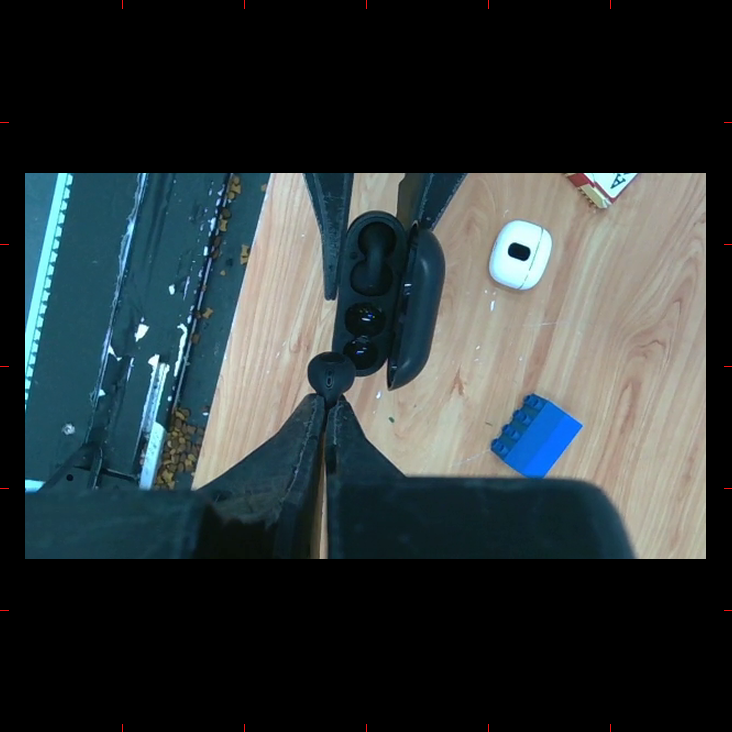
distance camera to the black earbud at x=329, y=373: 14.8 centimeters.
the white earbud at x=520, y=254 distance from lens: 38.8 centimeters.
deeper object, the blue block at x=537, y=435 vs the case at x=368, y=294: The blue block.
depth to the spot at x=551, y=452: 40.6 centimeters.
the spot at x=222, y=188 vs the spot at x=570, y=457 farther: The spot at x=570, y=457.
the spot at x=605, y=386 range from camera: 43.5 centimeters.
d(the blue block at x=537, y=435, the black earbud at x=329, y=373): 30.2 centimeters.
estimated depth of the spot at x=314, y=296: 39.8 centimeters.
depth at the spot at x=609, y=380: 43.5 centimeters.
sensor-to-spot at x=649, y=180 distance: 40.9 centimeters.
